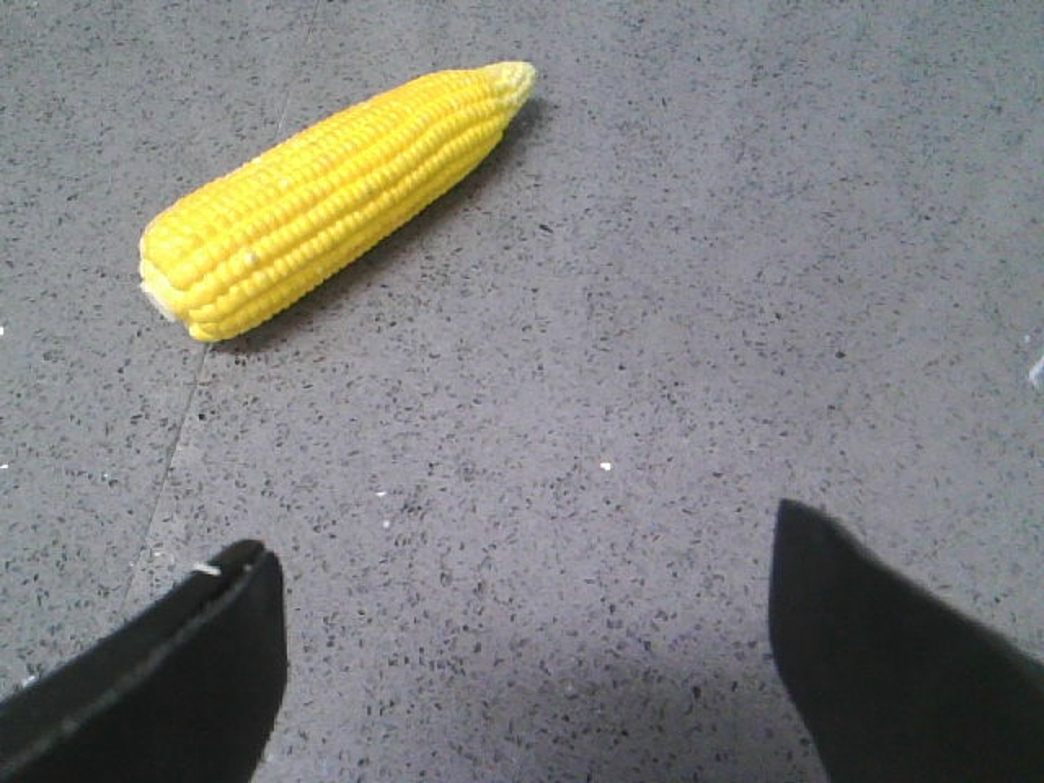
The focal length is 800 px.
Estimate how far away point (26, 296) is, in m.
0.309
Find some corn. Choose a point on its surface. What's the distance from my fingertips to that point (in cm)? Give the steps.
Where the fingertips would meet: at (537, 593), depth ≈ 11.7 cm
Corn: at (248, 243), depth ≈ 27.2 cm
Forward = object depth - fingertip depth = 27.2 - 11.7 = 15.5 cm
Right of the fingertips ≈ -9.3 cm
Down from the fingertips ≈ -7.5 cm
Distance = √(forward² + right² + down²) = √(15.5² + (-9.3)² + (-7.5)²) = 19.6 cm
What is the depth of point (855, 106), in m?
0.379
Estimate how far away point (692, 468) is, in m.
0.275
